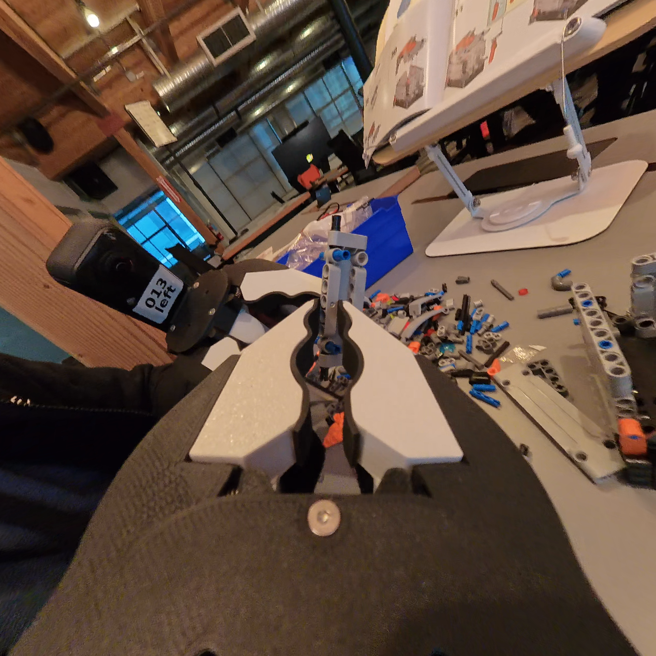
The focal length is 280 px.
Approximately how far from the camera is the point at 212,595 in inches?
1.60

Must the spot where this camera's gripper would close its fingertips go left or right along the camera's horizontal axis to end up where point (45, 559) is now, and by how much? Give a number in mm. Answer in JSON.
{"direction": "left", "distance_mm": 201}

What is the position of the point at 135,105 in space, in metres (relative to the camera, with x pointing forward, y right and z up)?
(2.195, -1.533, 1.773)

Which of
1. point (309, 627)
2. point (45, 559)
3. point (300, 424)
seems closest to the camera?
point (309, 627)

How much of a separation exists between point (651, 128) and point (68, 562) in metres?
0.783

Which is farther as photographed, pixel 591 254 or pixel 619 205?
pixel 619 205

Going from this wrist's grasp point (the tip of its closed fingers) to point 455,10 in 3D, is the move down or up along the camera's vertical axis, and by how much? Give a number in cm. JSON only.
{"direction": "up", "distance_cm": 34.5}

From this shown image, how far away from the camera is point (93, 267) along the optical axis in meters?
0.160

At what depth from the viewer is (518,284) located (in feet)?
0.971

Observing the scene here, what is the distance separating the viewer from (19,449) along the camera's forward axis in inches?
9.06

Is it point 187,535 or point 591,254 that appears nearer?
point 187,535

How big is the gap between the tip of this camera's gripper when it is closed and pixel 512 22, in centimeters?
34.4

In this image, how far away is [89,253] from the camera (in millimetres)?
156

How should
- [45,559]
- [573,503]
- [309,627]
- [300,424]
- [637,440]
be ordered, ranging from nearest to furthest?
[309,627], [300,424], [637,440], [573,503], [45,559]

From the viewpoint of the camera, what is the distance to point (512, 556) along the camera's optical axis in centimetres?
4.5

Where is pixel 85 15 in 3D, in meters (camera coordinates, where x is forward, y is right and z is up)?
(2.846, -2.506, 3.234)

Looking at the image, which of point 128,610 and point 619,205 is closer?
point 128,610

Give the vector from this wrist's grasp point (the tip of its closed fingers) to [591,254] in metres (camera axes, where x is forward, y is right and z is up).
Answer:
(0.118, 0.259, 0.057)

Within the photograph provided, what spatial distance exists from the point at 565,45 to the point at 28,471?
0.563 metres

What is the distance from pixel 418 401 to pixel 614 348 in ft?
0.403

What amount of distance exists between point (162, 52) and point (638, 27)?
549.8 centimetres

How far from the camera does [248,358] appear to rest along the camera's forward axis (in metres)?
0.092

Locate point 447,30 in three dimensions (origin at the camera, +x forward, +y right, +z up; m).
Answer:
(0.320, 0.139, 0.345)

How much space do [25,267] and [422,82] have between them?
786mm

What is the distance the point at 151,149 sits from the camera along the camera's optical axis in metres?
4.989

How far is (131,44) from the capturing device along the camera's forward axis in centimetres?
304.9

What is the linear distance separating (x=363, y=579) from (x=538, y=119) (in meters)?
2.772
